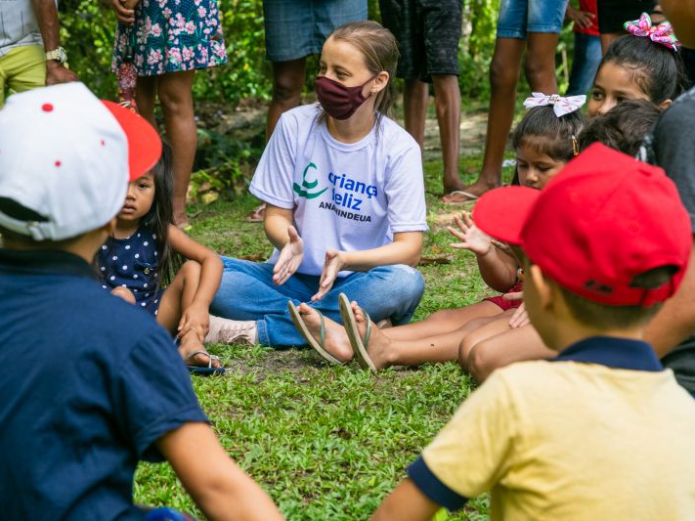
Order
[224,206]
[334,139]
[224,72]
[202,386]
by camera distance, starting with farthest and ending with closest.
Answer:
[224,72], [224,206], [334,139], [202,386]

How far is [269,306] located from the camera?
399 cm

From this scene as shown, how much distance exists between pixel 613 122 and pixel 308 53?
2918 mm

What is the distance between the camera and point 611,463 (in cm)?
156

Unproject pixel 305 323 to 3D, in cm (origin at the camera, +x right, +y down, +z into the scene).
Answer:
(-15, 23, 355)

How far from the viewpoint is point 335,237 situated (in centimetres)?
398

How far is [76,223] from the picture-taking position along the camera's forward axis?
1614mm

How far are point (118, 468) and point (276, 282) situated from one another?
80.4 inches

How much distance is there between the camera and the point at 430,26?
6.04 metres

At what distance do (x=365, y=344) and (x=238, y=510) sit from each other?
1.85 meters

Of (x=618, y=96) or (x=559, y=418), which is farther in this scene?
(x=618, y=96)

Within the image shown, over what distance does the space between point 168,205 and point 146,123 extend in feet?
6.09

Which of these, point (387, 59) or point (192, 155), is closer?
point (387, 59)

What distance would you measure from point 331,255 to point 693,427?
205cm

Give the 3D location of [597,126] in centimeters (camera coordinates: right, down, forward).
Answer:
(73, -39, 287)

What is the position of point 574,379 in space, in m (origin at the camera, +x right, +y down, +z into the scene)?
(0.36, 0.19, 1.57)

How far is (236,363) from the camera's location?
3710 mm

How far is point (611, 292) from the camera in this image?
160cm

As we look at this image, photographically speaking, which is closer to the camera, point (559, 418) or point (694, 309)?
point (559, 418)

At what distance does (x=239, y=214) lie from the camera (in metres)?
6.14

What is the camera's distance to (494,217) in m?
1.82

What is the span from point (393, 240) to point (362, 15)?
2.04 m

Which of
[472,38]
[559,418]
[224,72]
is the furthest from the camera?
[472,38]
